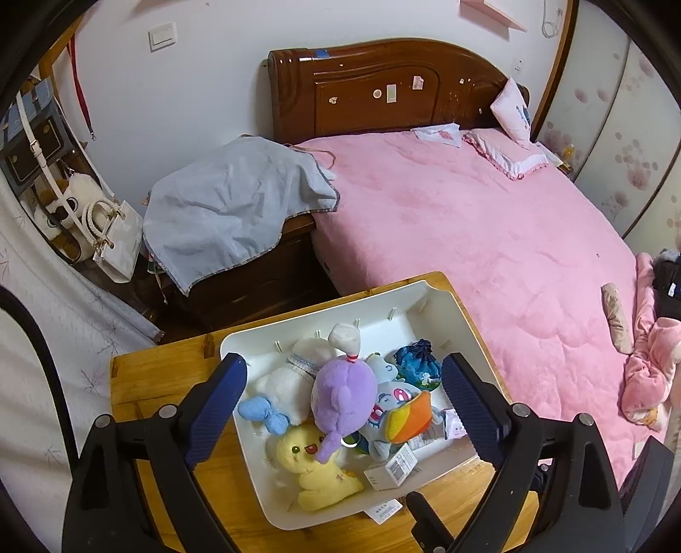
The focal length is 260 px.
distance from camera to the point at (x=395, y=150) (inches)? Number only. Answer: 29.9
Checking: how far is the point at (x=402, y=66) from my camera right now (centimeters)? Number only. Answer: 67.3
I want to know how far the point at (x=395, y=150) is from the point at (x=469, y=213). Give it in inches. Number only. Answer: 12.9
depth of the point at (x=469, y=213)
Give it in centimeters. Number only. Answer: 62.3
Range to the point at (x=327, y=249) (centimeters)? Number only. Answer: 65.0
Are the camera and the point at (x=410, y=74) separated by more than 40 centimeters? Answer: Yes.
